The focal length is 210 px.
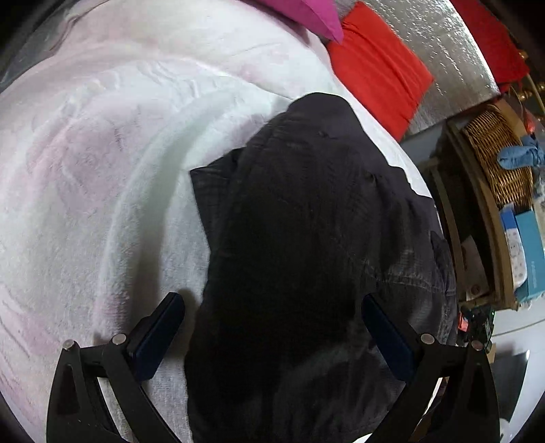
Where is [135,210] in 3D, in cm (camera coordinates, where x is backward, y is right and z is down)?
(-10.2, -7.9, -1.3)

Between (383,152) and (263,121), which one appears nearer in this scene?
(263,121)

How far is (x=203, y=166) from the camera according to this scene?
0.433 feet

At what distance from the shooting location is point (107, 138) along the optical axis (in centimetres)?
10.2

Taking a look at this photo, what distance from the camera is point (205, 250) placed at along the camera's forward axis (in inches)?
4.96

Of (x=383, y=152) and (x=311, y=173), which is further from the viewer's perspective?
(x=383, y=152)

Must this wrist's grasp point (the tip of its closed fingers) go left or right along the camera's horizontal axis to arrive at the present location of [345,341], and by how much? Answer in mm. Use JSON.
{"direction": "right", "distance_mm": 42}

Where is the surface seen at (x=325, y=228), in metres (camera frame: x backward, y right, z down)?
(-0.118, 0.031, -0.003)

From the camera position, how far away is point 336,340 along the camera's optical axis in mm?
100

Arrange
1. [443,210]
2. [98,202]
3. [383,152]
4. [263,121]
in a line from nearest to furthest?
[98,202]
[263,121]
[383,152]
[443,210]

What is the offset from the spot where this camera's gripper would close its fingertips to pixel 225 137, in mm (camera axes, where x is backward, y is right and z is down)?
(-31, -39, -116)

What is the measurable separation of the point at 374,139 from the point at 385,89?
28.5 cm

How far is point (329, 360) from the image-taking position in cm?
9.5

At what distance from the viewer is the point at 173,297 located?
0.095 m

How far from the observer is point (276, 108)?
0.223 meters

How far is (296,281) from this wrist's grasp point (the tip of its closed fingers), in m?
0.030

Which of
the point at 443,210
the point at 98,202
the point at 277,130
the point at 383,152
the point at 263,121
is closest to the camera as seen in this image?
the point at 98,202

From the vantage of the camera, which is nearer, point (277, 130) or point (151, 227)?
point (151, 227)

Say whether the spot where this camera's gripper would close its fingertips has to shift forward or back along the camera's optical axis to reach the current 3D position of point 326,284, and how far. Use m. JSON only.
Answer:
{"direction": "back", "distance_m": 0.021}

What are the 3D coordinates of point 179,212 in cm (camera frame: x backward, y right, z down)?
(-12.4, -5.9, -1.4)

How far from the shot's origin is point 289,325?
0.317ft

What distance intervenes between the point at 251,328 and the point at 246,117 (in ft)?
0.621

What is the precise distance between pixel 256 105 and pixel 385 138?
382mm

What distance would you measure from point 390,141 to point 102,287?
60.5cm

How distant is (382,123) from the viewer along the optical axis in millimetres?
496

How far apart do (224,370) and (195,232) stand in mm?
83

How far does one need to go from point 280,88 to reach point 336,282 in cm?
27.3
